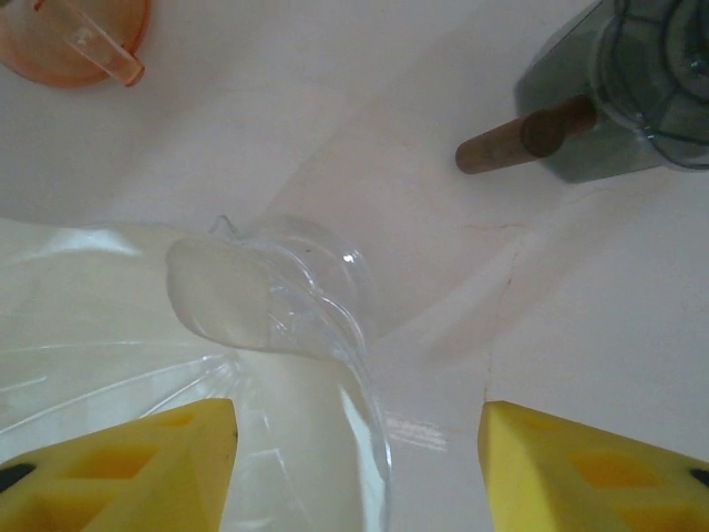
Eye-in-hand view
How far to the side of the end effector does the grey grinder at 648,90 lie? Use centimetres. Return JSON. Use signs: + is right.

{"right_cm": 11.1}

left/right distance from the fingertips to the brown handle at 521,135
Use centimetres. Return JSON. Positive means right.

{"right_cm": 6.5}

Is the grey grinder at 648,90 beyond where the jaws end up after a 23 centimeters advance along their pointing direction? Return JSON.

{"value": false}

